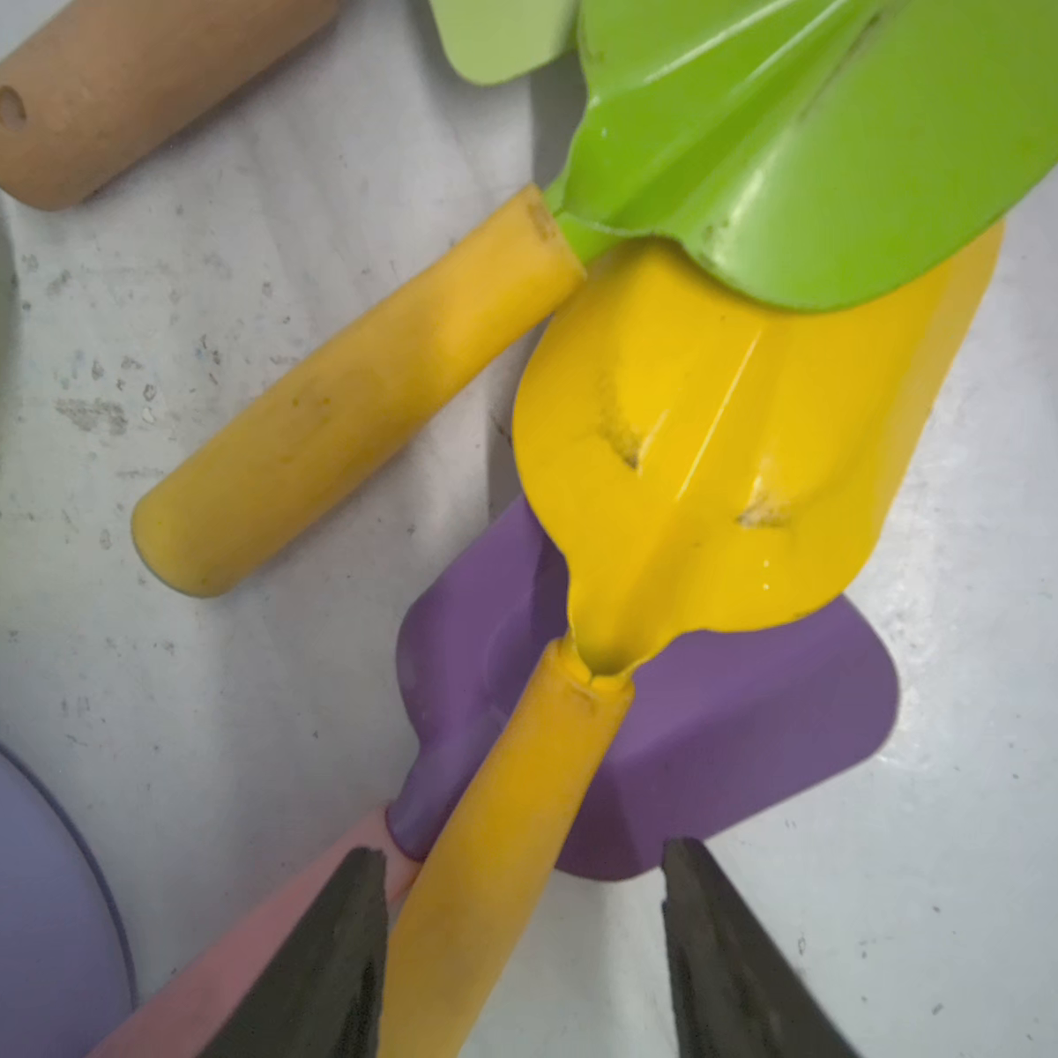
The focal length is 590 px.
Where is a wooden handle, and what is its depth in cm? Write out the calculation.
Position in the image: (353, 402)
Edge pixels: (152, 569), (560, 234)
Apparent span = sqrt((560 - 152)^2 + (569 - 234)^2) = 528 px
Real span: about 9.5 cm
Depth = focal length * real span / apparent span = 590 * 9.5 / 528 = 10.6 cm
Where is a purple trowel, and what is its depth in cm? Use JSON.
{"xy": [758, 711], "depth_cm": 11.3}
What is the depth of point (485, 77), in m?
0.105
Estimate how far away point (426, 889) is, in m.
0.102
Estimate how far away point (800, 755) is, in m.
0.114
